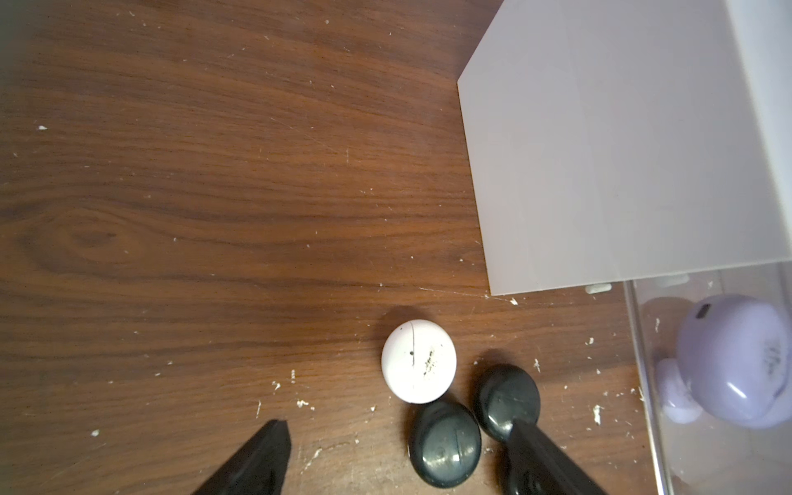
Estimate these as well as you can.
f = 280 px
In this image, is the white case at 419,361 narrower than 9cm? yes
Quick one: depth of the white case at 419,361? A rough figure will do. 7in
